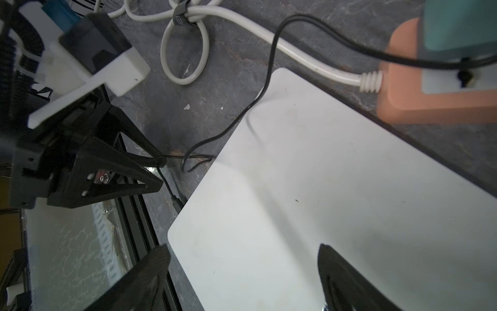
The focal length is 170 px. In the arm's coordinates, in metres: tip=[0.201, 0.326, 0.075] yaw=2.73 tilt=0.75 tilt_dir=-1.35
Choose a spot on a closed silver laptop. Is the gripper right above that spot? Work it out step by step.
Closed silver laptop: at (322, 202)
Where the gripper would land: (276, 229)
Gap right in the picture ≈ 0.035 m
Gap up in the picture ≈ 0.022 m
Picture right, in the arm's axes = (cos(yaw), sin(yaw)) = (cos(2.73), sin(2.73)) = (-0.916, 0.400)
Picture up, in the arm's axes = (-sin(yaw), cos(yaw)) = (-0.400, -0.916)
Move = gap right × picture right + gap up × picture up = 0.035 × (-0.916, 0.400) + 0.022 × (-0.400, -0.916) = (-0.041, -0.006) m
New position = tip + move = (0.201, 0.326) + (-0.041, -0.006) = (0.160, 0.320) m
Length of the move = √((-0.041)² + (-0.006)²) = 0.041 m
Lined up (within 0.02 m)? 0.041 ≥ 0.02, so no
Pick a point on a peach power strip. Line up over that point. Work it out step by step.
Peach power strip: at (430, 107)
Where the gripper would land: (276, 229)
Gap right in the picture ≈ 0.092 m
Gap up in the picture ≈ 0.073 m
Picture right, in the arm's axes = (cos(yaw), sin(yaw)) = (cos(2.73), sin(2.73)) = (-0.916, 0.400)
Picture up, in the arm's axes = (-sin(yaw), cos(yaw)) = (-0.400, -0.916)
Move = gap right × picture right + gap up × picture up = 0.092 × (-0.916, 0.400) + 0.073 × (-0.400, -0.916) = (-0.113, -0.030) m
New position = tip + move = (0.201, 0.326) + (-0.113, -0.030) = (0.088, 0.296) m
Length of the move = √((-0.113)² + (-0.030)²) = 0.117 m
Already lined up (within 0.02 m)? 0.117 ≥ 0.02, so no
